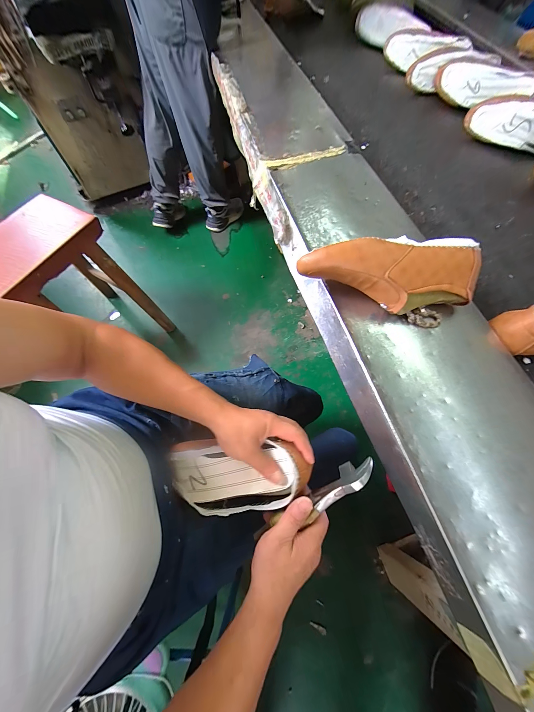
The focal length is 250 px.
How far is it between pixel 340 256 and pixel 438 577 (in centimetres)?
41.2

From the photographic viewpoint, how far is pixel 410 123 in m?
0.686

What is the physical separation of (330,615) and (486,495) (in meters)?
0.795

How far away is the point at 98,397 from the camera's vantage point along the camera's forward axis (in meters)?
0.425

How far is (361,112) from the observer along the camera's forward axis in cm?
73.7

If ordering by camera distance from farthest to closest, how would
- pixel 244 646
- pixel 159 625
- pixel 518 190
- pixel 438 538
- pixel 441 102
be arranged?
pixel 441 102 → pixel 518 190 → pixel 159 625 → pixel 438 538 → pixel 244 646

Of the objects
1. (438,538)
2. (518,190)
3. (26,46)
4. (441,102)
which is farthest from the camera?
(26,46)

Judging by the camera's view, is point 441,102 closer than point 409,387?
No

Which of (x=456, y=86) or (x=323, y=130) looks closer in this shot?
(x=323, y=130)

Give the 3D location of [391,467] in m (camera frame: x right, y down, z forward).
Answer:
(0.166, 0.148, 0.329)

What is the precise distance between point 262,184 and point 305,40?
1052mm

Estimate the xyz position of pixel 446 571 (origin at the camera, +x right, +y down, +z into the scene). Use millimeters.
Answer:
(205, 246, 282)

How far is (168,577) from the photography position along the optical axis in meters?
0.351

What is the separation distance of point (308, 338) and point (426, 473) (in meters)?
0.881

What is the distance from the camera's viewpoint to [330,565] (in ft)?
2.702

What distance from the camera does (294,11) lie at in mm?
1048

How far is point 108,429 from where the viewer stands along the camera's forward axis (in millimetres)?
355

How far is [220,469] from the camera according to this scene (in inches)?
14.12

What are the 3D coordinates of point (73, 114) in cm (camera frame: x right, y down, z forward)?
(-90.6, -113.2, 115.5)

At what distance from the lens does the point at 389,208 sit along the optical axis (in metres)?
0.497

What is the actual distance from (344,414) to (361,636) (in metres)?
0.666

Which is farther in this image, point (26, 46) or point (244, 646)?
point (26, 46)

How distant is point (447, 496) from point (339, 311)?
0.904 ft
